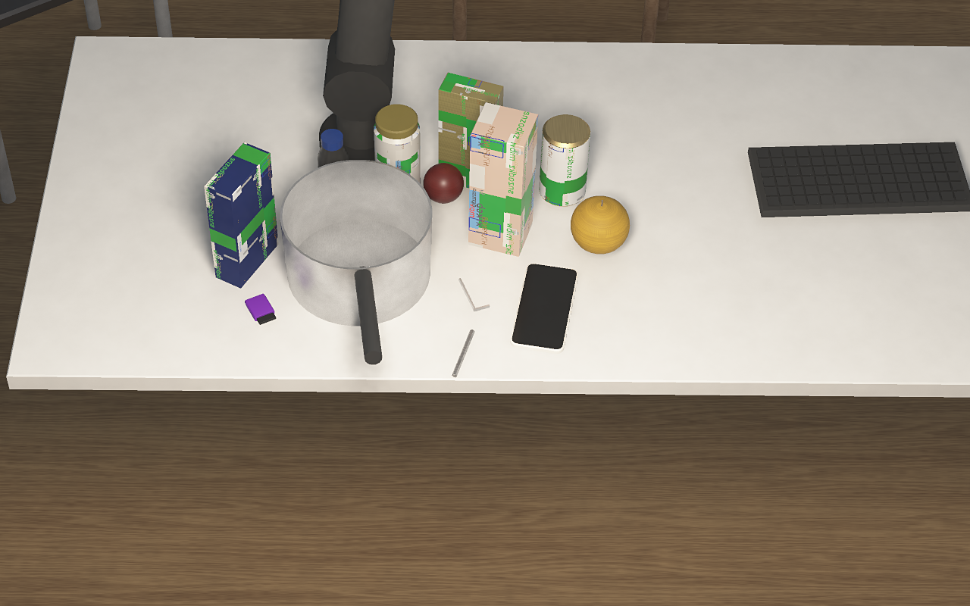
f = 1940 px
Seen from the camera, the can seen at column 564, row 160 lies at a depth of 2.7 metres.
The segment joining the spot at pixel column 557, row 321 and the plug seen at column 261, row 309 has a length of 0.4 metres.
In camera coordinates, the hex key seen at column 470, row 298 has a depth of 2.6 metres.
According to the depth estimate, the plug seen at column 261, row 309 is 2.6 metres from the camera.
